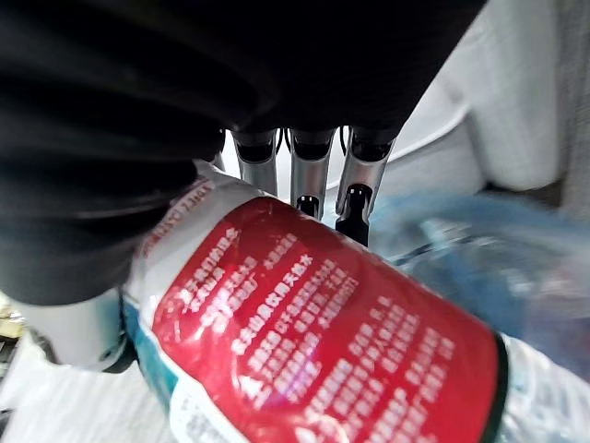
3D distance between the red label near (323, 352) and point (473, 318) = 4.4 centimetres
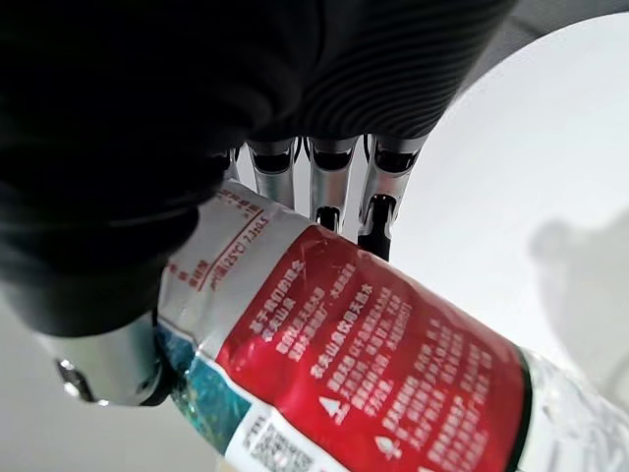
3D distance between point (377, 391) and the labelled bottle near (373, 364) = 0.6 centimetres
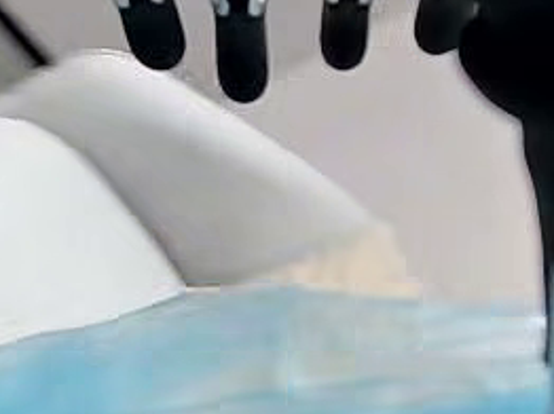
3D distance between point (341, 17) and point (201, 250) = 74.5 centimetres
